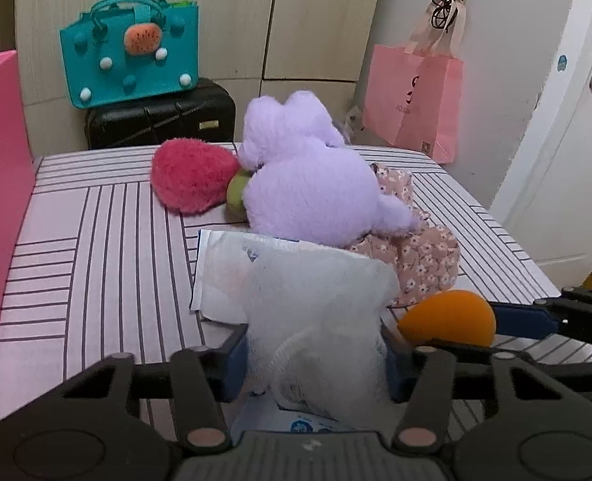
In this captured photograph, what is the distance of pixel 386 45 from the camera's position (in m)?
0.979

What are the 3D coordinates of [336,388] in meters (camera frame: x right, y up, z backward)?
(0.014, -0.051, -0.116)

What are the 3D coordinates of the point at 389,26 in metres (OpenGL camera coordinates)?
(0.283, 0.668, -0.951)

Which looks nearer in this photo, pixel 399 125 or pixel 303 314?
pixel 303 314

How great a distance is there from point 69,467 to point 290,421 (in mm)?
89

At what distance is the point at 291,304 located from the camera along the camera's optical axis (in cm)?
12.3

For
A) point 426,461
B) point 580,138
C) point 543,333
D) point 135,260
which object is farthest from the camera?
point 580,138

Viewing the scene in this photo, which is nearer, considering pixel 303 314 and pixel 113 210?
pixel 303 314

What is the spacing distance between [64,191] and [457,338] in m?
0.280

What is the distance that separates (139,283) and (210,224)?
66 millimetres

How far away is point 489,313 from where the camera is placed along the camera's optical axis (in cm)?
16.3

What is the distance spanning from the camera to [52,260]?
182 mm

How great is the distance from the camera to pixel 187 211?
8.95 inches

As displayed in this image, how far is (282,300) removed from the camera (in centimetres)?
12.5

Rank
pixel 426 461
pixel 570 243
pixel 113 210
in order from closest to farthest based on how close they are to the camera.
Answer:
pixel 426 461, pixel 113 210, pixel 570 243

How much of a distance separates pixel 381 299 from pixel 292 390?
0.046 metres

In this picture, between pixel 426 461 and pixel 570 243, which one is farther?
pixel 570 243

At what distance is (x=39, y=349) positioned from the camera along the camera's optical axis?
13.9cm

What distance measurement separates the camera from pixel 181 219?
232 mm

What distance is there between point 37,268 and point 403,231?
0.220m

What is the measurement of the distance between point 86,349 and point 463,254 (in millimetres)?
257

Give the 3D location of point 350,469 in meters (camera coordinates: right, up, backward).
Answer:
(0.009, -0.038, -0.050)

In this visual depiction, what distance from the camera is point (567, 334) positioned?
0.502 feet
